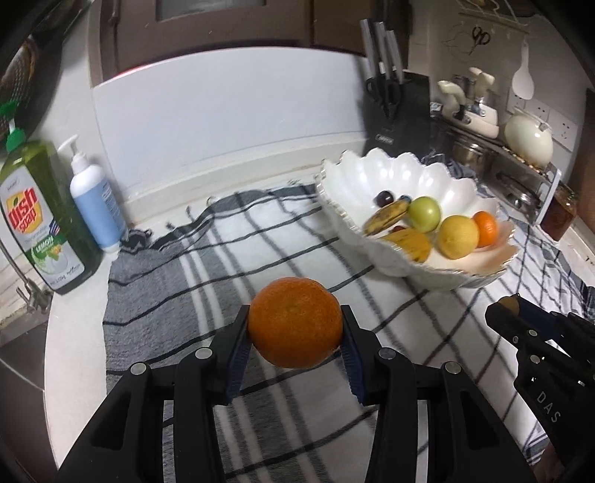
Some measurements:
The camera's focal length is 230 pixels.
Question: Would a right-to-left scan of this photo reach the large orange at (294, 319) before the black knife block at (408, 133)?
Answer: No.

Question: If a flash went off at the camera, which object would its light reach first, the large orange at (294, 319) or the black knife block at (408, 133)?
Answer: The large orange.

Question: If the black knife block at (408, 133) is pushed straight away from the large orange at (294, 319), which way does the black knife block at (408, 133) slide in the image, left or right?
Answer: Right.

